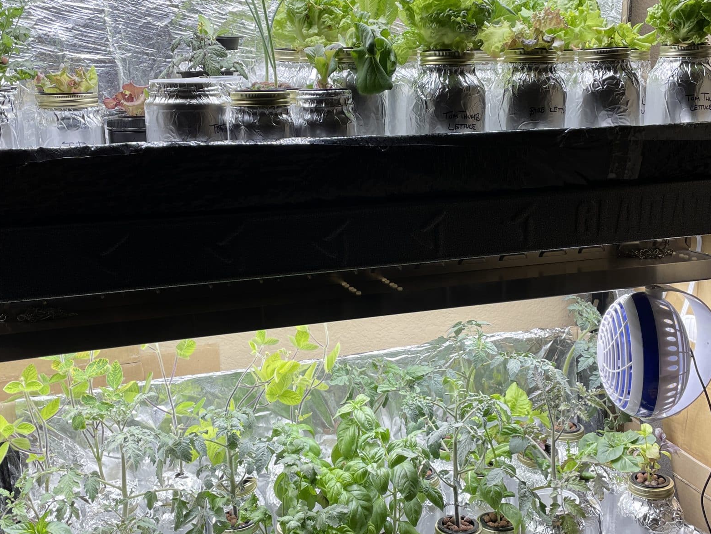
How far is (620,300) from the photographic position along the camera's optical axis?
124cm

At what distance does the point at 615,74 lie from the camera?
1126mm

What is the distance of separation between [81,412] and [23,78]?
47 cm

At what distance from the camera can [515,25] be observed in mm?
1134

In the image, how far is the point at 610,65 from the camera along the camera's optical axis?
3.70 feet

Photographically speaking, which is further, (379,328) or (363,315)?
(379,328)

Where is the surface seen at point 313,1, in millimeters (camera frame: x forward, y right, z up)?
(1079, -54, 342)

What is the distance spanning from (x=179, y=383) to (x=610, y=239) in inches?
27.8

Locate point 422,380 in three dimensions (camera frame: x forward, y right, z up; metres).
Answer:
(1.36, 0.11, -0.19)

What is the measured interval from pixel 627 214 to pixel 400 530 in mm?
532

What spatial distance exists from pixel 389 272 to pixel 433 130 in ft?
0.63

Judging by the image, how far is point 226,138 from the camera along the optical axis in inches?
38.5

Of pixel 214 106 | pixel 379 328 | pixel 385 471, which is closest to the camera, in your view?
pixel 214 106

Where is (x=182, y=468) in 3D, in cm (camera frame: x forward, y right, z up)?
(127, -27, -31)

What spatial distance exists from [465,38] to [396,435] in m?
0.68

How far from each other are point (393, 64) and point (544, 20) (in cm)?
24

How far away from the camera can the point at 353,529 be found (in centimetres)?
111

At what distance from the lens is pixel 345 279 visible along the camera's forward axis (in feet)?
3.45

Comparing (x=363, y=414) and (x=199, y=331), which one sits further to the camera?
(x=363, y=414)

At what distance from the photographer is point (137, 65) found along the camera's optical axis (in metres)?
1.33

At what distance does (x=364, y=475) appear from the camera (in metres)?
1.16

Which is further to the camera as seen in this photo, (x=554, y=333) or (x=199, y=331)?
(x=554, y=333)

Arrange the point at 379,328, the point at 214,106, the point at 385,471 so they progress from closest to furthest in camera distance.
the point at 214,106 < the point at 385,471 < the point at 379,328
